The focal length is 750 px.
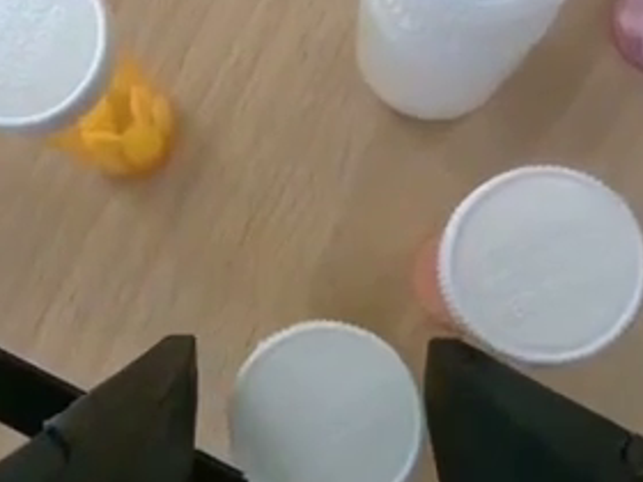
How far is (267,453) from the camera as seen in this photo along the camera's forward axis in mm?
97

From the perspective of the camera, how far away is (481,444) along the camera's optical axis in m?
0.087

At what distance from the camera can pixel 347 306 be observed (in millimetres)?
162

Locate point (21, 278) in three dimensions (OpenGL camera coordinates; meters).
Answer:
(-0.069, -0.009, -0.166)

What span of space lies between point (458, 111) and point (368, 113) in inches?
0.77

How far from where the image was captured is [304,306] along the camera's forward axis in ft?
0.532

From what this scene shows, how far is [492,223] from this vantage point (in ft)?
0.337

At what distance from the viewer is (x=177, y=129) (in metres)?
0.166

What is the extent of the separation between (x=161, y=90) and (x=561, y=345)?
104mm

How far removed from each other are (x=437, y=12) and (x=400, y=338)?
0.073 meters

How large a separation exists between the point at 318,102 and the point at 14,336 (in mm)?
87

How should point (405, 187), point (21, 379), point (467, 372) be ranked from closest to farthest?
point (467, 372) < point (21, 379) < point (405, 187)

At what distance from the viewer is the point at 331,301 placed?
162mm

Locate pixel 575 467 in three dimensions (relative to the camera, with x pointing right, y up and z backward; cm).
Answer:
(2.3, -2.1, -7.0)

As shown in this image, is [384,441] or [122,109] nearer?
[384,441]

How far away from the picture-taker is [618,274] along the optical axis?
0.101 metres

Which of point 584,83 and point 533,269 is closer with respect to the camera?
point 533,269

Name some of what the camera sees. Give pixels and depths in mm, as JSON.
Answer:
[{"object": "white-capped bottle", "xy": [320, 416], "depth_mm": 98}, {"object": "orange bottle", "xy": [44, 51], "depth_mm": 107}]
